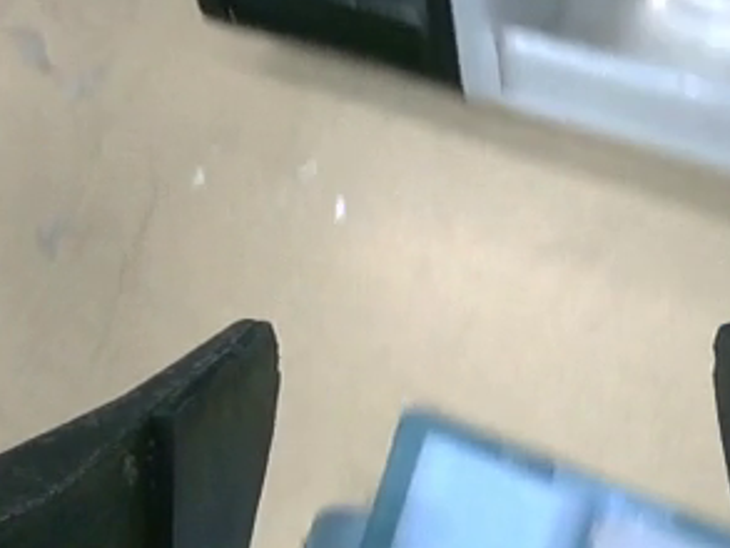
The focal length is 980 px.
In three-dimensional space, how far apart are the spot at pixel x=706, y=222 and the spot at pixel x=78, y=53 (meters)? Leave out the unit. 0.299
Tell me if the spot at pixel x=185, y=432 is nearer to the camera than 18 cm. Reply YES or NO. YES
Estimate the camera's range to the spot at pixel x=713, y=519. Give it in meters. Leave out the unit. 0.293
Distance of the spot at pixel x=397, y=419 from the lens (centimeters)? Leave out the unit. 35.5
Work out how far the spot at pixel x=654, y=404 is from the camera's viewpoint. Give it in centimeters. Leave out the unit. 30.7
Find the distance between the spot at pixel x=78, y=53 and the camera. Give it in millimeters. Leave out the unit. 463
